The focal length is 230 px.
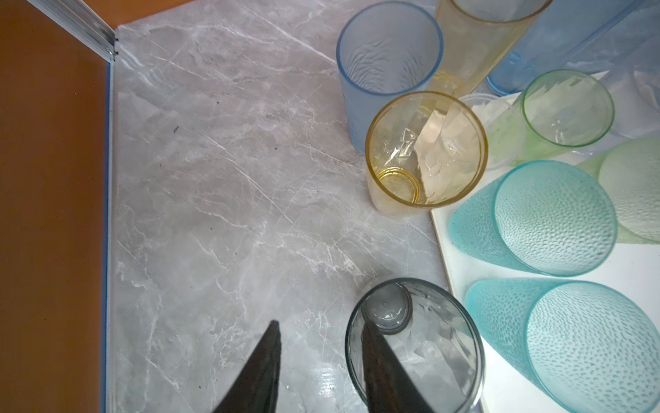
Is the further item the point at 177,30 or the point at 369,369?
the point at 177,30

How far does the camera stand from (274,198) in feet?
1.066

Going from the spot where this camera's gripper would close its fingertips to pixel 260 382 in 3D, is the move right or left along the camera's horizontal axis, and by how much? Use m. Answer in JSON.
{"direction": "left", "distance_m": 0.016}

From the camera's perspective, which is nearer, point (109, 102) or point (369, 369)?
point (369, 369)

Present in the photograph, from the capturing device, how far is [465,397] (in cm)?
13.9

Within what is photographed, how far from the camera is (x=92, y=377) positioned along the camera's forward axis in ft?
1.097

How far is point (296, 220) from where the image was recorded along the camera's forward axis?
31.4 cm

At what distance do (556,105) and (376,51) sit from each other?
0.201 metres

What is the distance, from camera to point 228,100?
1.203ft

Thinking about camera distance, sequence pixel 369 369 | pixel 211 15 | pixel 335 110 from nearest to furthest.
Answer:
pixel 369 369, pixel 335 110, pixel 211 15

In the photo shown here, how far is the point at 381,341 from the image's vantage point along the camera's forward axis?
0.260 ft

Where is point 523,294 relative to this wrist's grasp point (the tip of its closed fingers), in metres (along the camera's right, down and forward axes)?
(0.150, 0.013, 0.077)

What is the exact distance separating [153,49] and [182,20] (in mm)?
70

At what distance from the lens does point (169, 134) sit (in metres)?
0.372

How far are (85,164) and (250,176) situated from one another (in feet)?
0.982

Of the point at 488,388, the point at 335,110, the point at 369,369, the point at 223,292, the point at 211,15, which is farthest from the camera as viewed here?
the point at 211,15

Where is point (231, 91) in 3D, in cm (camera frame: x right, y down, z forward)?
(-14.4, -16.5, 36.9)

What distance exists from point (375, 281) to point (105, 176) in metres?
0.492

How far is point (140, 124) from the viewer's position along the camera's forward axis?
38.4 centimetres

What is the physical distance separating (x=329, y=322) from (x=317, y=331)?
0.018 meters

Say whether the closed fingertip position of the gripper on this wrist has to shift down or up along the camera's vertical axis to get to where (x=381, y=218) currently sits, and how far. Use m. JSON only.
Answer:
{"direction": "up", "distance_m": 0.031}

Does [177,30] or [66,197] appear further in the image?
[177,30]

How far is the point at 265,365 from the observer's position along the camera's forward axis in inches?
2.77

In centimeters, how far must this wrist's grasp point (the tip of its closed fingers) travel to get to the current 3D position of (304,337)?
22.0

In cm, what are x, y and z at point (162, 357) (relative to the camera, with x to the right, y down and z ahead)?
(-21.2, 19.3, 30.8)

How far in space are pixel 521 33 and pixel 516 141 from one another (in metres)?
0.090

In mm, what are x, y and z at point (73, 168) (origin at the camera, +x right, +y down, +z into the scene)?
(-398, -51, 371)
